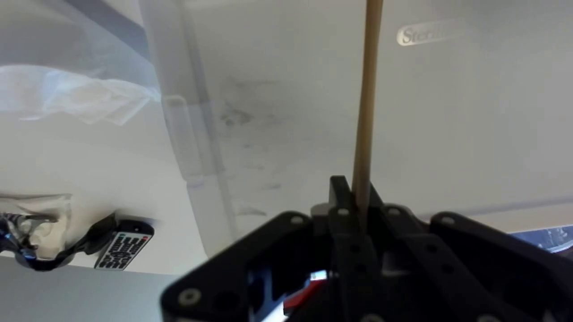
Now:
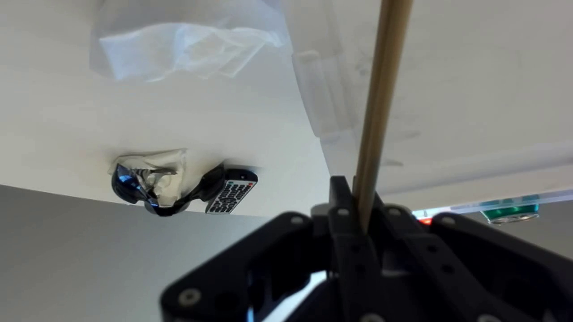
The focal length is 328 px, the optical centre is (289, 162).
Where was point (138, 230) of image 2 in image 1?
[18, 291]
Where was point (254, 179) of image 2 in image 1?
[150, 232]
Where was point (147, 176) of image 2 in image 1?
[21, 223]
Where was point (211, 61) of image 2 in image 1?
[95, 107]
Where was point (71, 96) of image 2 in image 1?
out of view
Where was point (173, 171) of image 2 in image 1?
[54, 219]
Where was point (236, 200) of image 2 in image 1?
[130, 255]
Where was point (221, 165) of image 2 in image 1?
[112, 215]
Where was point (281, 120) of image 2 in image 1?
[176, 171]
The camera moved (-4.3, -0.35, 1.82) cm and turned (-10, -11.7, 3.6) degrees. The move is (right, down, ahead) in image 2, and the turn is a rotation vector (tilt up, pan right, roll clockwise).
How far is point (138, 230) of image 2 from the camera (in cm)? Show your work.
Match in image 1: (18, 291)
Lens distortion: small
Corrected for the turn = (18, 291) rotated by (10, 11.7, -3.6) degrees = (131, 229)
Disparity in x = 131 - 138 = -7 px, too small to triangulate
Estimated depth ≈ 162.6 cm
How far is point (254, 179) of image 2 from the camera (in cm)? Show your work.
Match in image 1: (150, 232)
Lens distortion: small
Corrected for the turn = (150, 232) rotated by (10, 11.7, -3.6) degrees = (228, 177)
Disparity in x = 228 - 254 = -26 px
Pixels from centre = 228 - 289 = -61 px
Depth = (focal length · move right - pixels from centre · move ahead) / disparity = (328 · (-4.3) - (-61) · 1.82) / (-26) = (-1410.4 - (-111.02)) / (-26) = -1299.38 / (-26) = 50.0 cm
